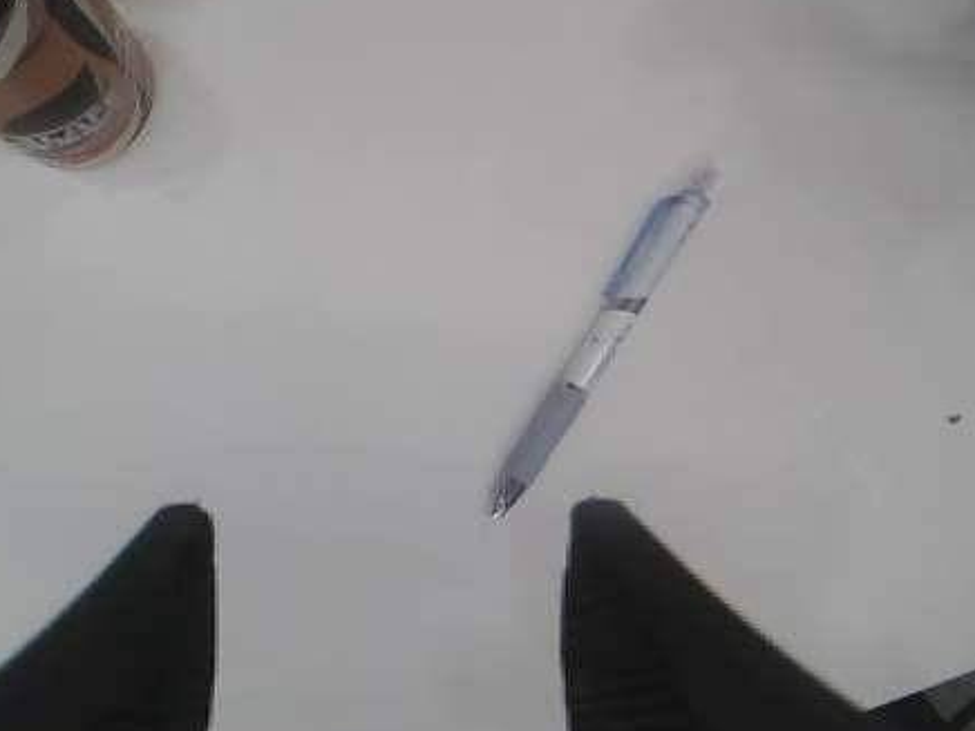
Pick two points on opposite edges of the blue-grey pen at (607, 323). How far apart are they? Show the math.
Physical size ≈ 14.7 cm
Opposite edges: (492, 510), (703, 170)
Size in pixels = √((703 − 492)² + (510 − 170)²) = 400 px
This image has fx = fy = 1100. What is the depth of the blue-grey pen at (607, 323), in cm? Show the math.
Depth = focal length × physical size / size in pixels = 1100 × 14.7 / 400 = 40.4 cm
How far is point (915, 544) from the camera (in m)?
0.40
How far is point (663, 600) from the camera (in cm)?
9.5
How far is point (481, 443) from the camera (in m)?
0.40
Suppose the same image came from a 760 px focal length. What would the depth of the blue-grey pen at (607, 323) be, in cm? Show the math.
Depth = focal length × physical size / size in pixels = 760 × 14.7 / 400 = 27.9 cm
